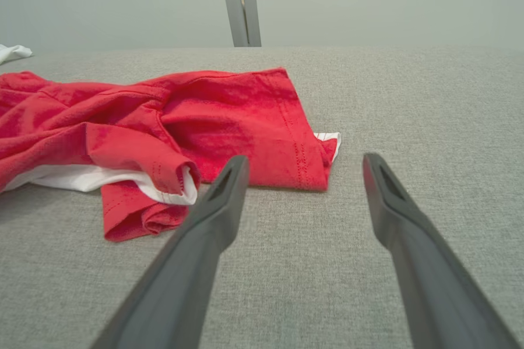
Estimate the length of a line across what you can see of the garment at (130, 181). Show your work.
Real size: about 11.0 cm
Endpoints: (130, 85), (131, 237)
Apparent size = sqrt((131 - 130)^2 + (237 - 85)^2) = 152 px
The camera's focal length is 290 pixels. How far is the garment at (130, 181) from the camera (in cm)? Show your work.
Distance = focal length * real size / apparent size = 290 * 11.0 / 152 = 21.0 cm
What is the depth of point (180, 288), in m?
0.061
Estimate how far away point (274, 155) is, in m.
0.206
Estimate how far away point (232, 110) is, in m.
0.227
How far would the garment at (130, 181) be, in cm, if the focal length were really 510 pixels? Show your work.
Distance = focal length * real size / apparent size = 510 * 11.0 / 152 = 36.9 cm
